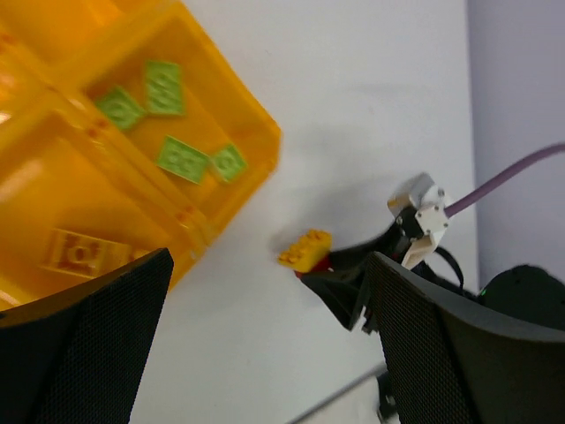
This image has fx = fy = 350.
How far away from the viewer does the green brick near (163, 79) sit?
Maybe 12.6 in.
Tell me the distance from the camera to the yellow lego near (312, 247).
The depth is 14.7 in.
